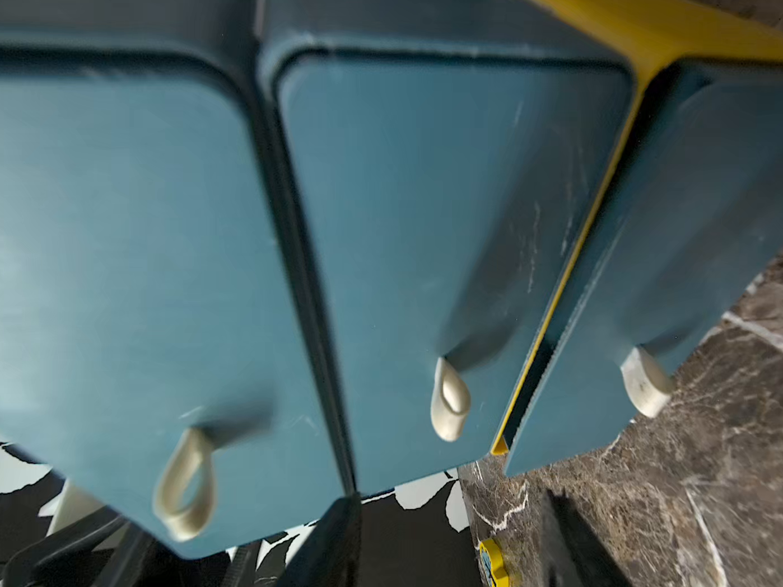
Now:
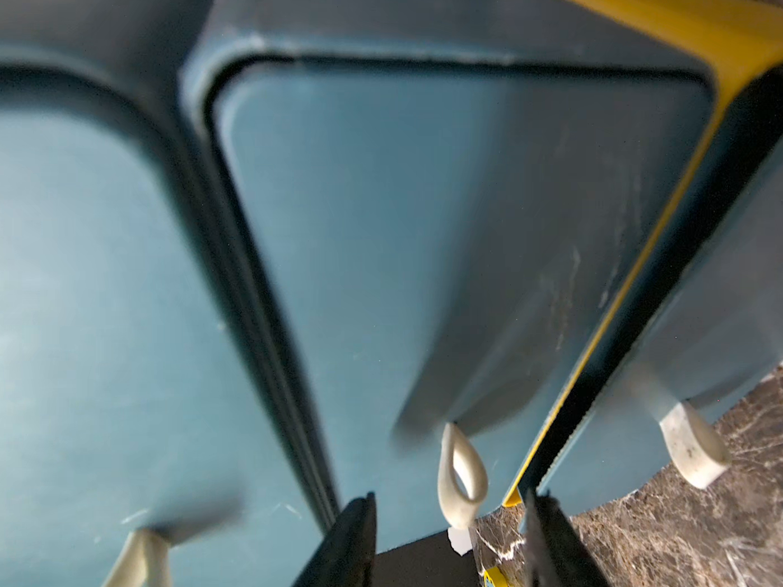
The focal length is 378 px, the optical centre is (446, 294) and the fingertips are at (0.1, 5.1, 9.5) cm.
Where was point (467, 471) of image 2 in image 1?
[455, 394]
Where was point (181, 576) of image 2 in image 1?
[220, 480]
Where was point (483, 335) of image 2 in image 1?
[467, 270]
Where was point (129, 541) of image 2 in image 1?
[183, 437]
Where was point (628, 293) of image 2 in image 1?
[584, 244]
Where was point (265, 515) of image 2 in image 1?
[289, 426]
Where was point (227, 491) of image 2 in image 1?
[263, 396]
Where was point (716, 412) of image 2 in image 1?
[673, 362]
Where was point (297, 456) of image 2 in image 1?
[317, 373]
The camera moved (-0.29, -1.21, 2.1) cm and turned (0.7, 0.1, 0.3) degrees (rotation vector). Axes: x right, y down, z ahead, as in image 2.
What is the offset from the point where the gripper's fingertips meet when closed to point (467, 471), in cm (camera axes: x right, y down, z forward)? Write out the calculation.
In image 1: (455, 394)
Lens distortion: small
With the camera's turn undone = (455, 394) rotated by (-0.7, -0.1, -0.3) degrees = (455, 399)
Disparity in y = 399 - 471 = -72 px
Pixels from centre = 399 - 294 = 105 px
Depth = (focal length × move down - pixels from centre × move ahead) / disparity = (378 × (-1.21) - 105 × 2.1) / (-72) = (-457.38 - 220.5) / (-72) = -677.88 / (-72) = 9.4 cm
Right of the camera ≈ 0.5 cm
Down from the camera ≈ 4.1 cm
From the fingertips = (right, down, depth) - fingertips = (0.5, 4.1, 9.4) - (0.1, 5.1, 9.5) = (0.4, -1.0, -0.1) cm
Would closing now pinch that exact spot? yes
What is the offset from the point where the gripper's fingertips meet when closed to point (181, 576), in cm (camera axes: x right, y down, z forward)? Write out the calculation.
In image 1: (220, 480)
Lens distortion: small
With the camera's turn undone = (220, 480) rotated by (-0.7, -0.1, -0.3) degrees = (219, 487)
Disparity in y = 487 - 576 = -89 px
Pixels from centre = 487 - 294 = 193 px
Depth = (focal length × move down - pixels from centre × move ahead) / disparity = (378 × (-1.21) - 193 × 2.1) / (-89) = (-457.38 - 405.3) / (-89) = -862.68 / (-89) = 9.7 cm
Right of the camera ≈ -6.8 cm
Down from the camera ≈ 6.8 cm
From the fingertips = (right, down, depth) - fingertips = (-6.8, 6.8, 9.7) - (0.1, 5.1, 9.5) = (-6.9, 1.7, 0.2) cm
Would closing now pinch that exact spot? no
